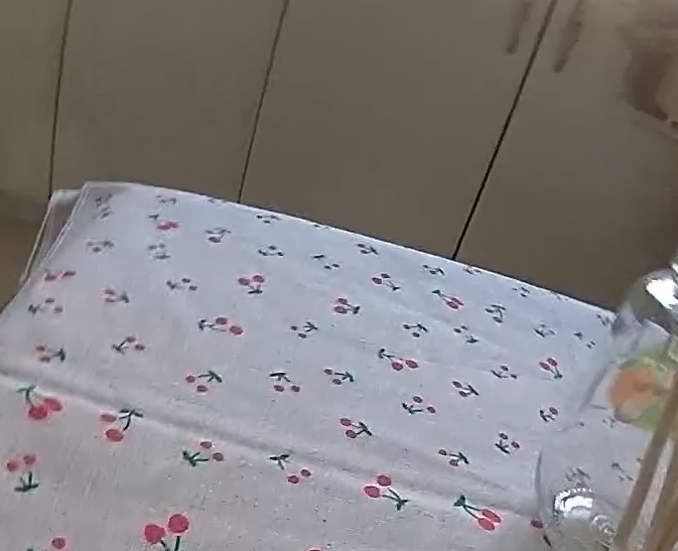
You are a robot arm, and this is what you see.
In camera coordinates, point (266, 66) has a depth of 94 cm.
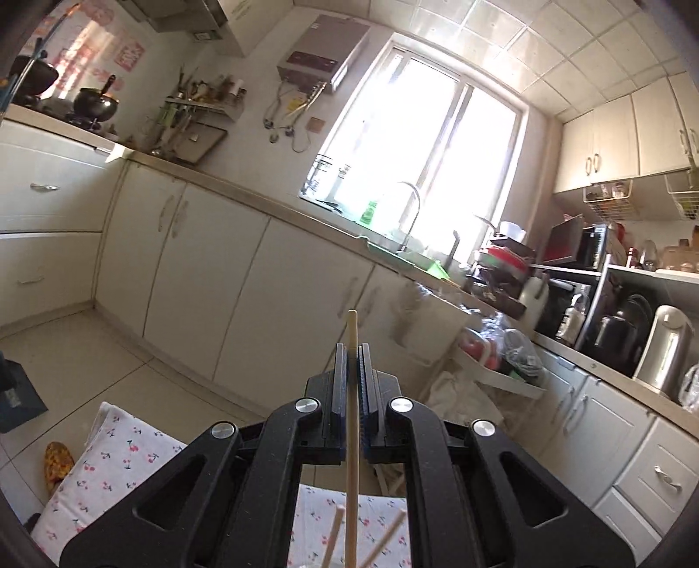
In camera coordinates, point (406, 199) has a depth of 143 cm.
